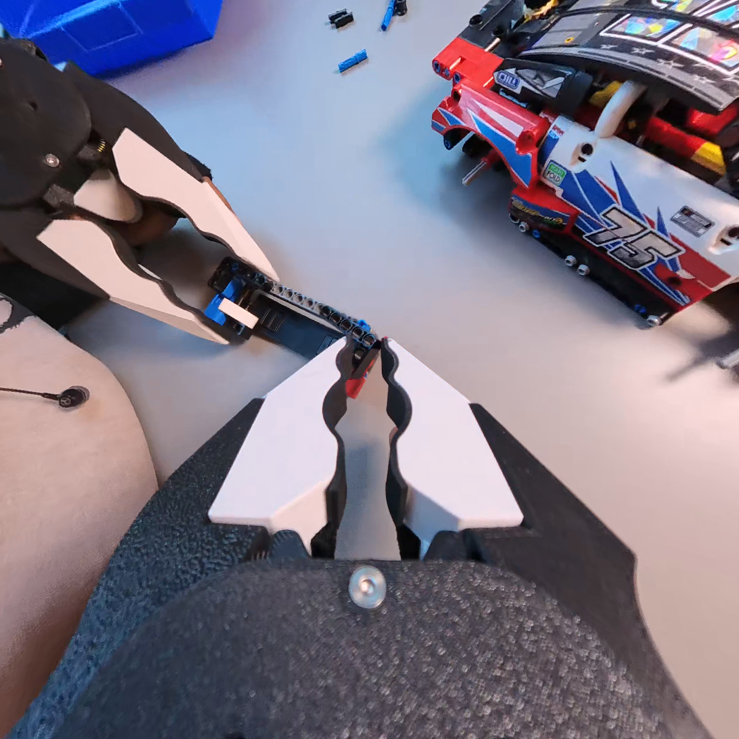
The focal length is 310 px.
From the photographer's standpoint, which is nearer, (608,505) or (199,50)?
(608,505)

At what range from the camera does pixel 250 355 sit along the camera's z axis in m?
0.215

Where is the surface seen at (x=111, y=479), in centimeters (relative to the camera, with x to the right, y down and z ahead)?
(-15.0, 6.4, 18.1)

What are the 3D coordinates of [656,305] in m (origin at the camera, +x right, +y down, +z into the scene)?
(0.136, -0.030, 0.147)

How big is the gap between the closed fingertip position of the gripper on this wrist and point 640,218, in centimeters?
12.6

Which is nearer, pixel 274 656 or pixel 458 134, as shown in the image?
pixel 274 656

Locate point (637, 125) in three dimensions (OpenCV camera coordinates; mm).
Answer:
(119, -108, 137)

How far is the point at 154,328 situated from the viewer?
24.6cm

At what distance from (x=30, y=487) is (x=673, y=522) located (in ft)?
0.994

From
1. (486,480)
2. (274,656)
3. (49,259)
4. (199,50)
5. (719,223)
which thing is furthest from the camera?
(199,50)

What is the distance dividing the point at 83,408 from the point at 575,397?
28.8cm

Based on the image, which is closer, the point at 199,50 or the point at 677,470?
the point at 677,470

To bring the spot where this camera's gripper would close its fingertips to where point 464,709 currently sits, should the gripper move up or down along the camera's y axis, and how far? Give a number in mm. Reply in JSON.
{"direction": "down", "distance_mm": 57}

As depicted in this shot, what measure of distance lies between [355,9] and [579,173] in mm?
270

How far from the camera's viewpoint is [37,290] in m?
0.261

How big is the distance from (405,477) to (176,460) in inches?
7.96

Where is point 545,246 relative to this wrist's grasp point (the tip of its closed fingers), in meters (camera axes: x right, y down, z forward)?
(0.099, -0.055, 0.022)

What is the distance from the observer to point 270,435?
83mm

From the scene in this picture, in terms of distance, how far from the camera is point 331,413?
3.78 inches

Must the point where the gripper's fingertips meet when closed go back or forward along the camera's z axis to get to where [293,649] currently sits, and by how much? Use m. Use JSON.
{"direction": "back", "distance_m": 0.110}

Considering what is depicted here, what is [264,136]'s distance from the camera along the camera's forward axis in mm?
259

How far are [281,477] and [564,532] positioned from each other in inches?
2.36

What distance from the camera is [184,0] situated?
27.4 centimetres

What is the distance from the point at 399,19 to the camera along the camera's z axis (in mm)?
246

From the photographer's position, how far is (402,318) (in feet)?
0.621

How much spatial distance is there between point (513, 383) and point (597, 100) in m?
0.128

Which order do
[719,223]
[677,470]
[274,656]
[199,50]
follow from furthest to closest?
[199,50], [677,470], [719,223], [274,656]
